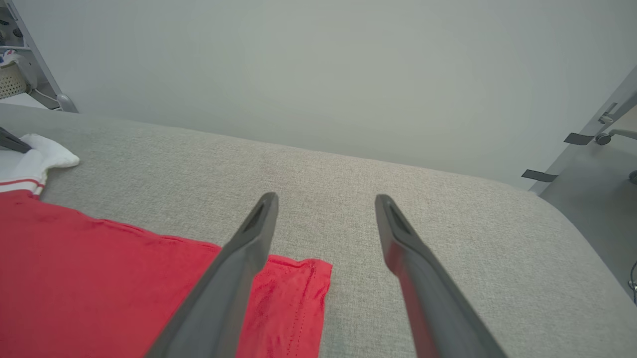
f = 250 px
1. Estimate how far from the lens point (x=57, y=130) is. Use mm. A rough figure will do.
284
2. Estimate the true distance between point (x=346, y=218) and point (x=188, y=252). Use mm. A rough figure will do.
132
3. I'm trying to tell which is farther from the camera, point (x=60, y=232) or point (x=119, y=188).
point (x=119, y=188)
